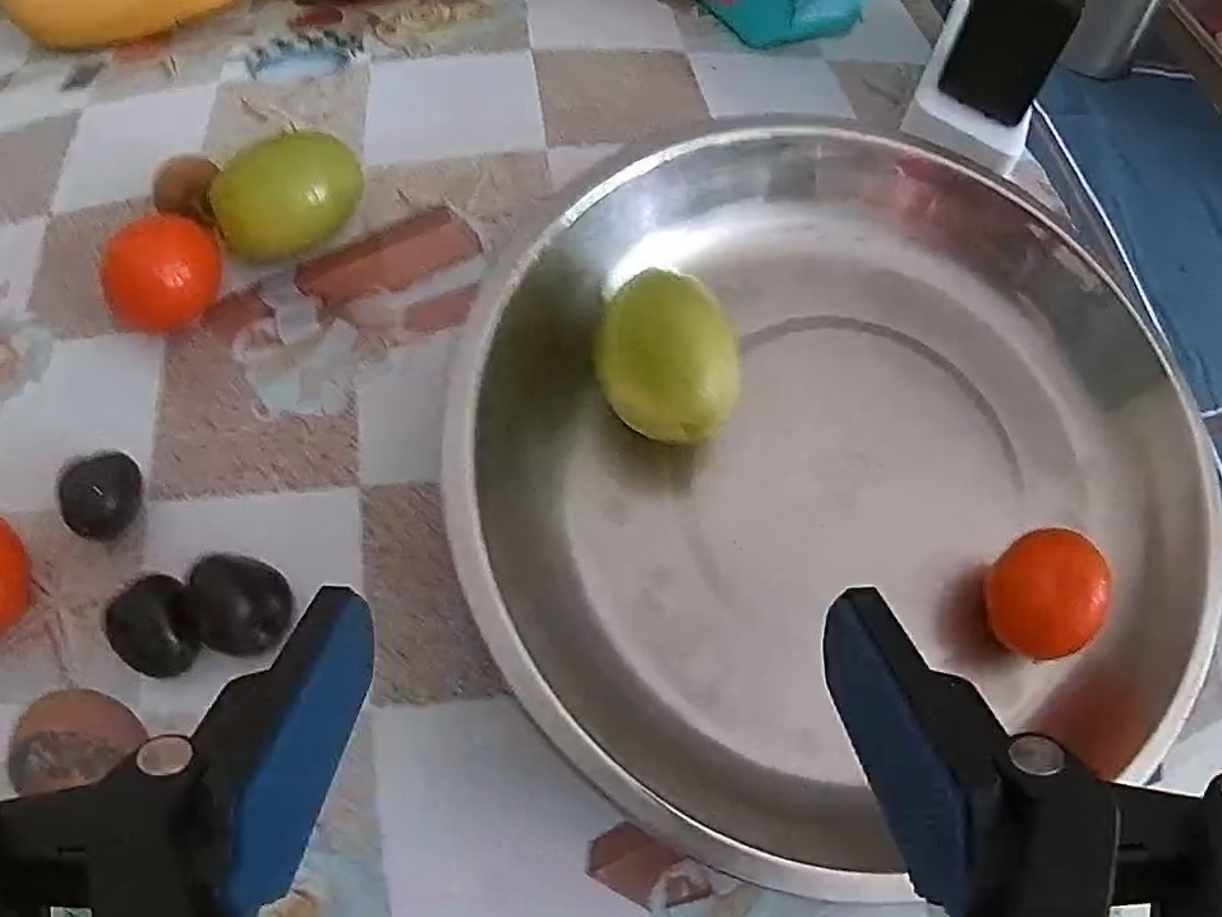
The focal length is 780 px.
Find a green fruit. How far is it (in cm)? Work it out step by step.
Position in the image: (663, 340)
Opposite edges: (667, 271), (667, 442)
Span in pixels = 442 - 271 = 171 px
Physical span ~ 4.5 cm
Depth = focal length * physical span / span in pixels = 780 * 4.5 / 171 = 20.5 cm
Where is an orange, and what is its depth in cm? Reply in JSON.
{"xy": [1046, 588], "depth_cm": 17.4}
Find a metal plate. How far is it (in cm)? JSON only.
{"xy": [954, 386], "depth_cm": 23.7}
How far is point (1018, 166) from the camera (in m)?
0.29
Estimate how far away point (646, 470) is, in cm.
21.6
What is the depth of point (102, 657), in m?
0.18
